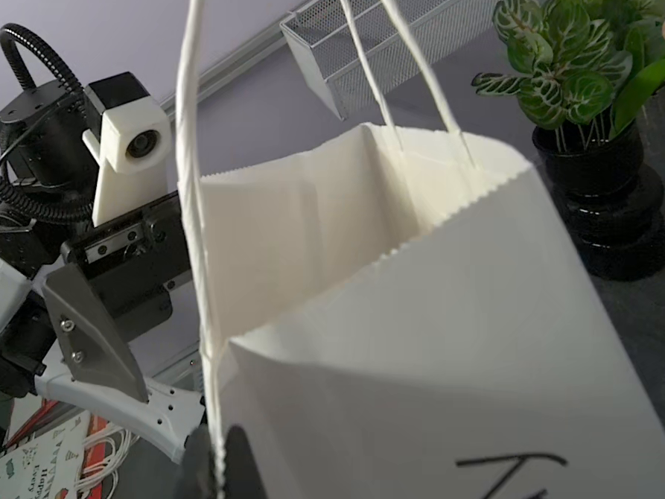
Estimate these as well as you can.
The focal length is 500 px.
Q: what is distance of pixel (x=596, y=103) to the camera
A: 49.4 centimeters.
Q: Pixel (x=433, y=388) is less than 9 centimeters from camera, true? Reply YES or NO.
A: NO.
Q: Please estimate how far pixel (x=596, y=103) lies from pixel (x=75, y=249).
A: 45.1 centimeters.
